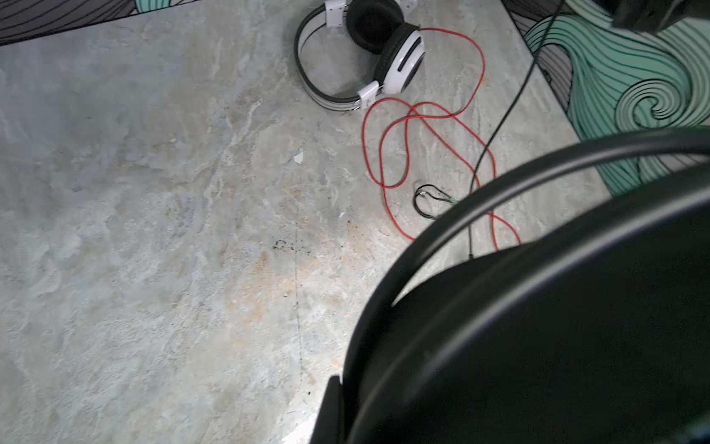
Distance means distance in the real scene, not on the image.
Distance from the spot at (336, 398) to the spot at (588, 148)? 3.4 inches
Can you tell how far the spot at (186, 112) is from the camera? 17.4 inches
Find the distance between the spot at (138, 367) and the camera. 14.2 inches
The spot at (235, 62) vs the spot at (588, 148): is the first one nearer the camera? no
